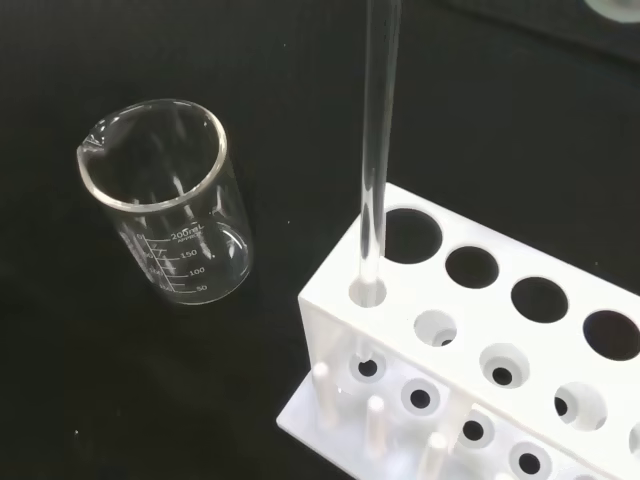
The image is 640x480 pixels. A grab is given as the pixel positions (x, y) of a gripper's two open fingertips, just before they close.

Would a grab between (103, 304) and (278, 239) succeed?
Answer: No

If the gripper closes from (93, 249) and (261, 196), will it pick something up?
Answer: Yes

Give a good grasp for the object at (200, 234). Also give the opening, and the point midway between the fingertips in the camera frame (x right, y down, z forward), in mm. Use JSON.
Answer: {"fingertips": [[81, 222], [252, 157]], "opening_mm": 90, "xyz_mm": [-78, -26, 310]}

